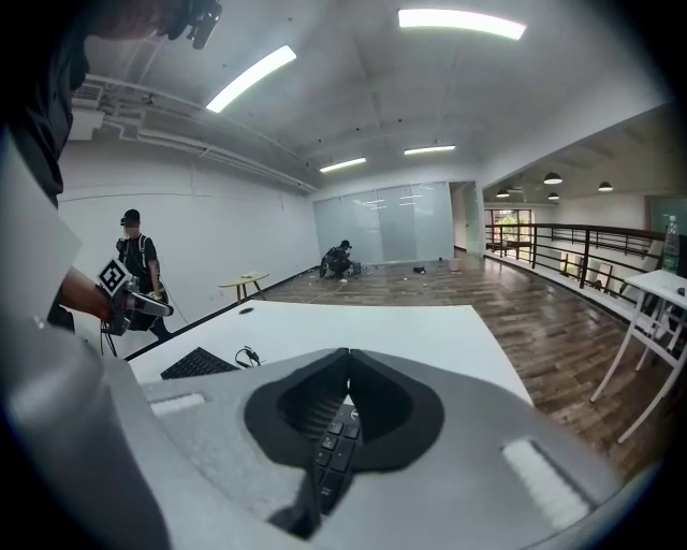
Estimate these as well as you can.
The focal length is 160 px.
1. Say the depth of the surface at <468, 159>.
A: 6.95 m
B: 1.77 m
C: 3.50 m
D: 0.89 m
C
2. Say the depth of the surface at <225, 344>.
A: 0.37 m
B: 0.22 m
A
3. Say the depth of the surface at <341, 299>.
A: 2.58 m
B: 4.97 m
A
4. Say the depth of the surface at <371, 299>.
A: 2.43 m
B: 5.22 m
A
